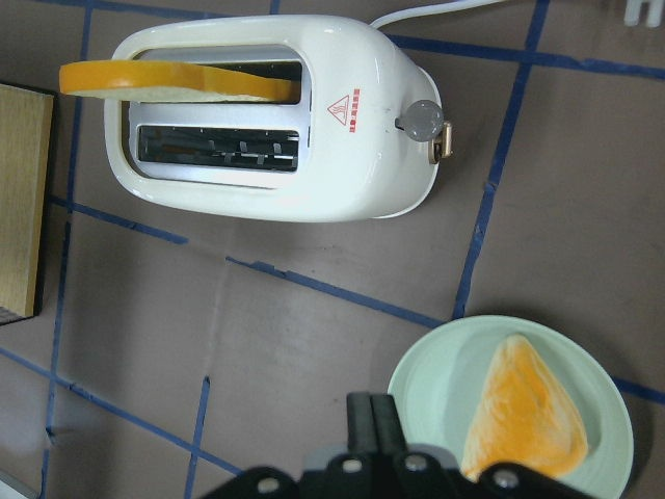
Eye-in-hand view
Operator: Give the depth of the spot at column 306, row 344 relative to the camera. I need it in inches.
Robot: 19.6 inches
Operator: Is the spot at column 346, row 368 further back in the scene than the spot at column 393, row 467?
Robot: yes
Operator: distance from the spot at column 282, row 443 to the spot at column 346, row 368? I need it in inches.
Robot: 4.7 inches
